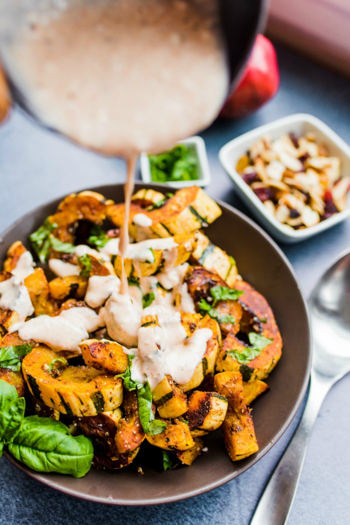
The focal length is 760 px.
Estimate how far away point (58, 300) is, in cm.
57.3
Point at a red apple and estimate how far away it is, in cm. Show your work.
Location: (254, 81)
Edge pixels: (235, 117), (272, 44)
Apparent span = √((272 − 235)² + (117 − 44)²) = 82 px
Real span ≈ 8.0 cm
Distance = focal length × real span / apparent span = 760 × 8.0 / 82 = 74.1 cm
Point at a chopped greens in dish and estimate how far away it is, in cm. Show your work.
Location: (174, 164)
Edge pixels: (150, 169), (198, 161)
Apparent span = √((198 − 150)² + (169 − 161)²) = 49 px
Real span ≈ 4.5 cm
Distance = focal length × real span / apparent span = 760 × 4.5 / 49 = 69.8 cm
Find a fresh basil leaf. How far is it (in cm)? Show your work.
Location: (51, 447)
Edge pixels: (17, 436), (91, 461)
Apparent span = √((91 − 17)² + (461 − 436)²) = 78 px
Real span ≈ 5.1 cm
Distance = focal length × real span / apparent span = 760 × 5.1 / 78 = 49.7 cm
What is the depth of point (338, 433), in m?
0.59
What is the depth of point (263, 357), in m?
0.55
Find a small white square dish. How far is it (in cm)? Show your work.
Location: (202, 165)
Edge pixels: (141, 174), (207, 160)
Apparent span = √((207 − 141)² + (174 − 160)²) = 67 px
Real span ≈ 6.2 cm
Distance = focal length × real span / apparent span = 760 × 6.2 / 67 = 70.3 cm
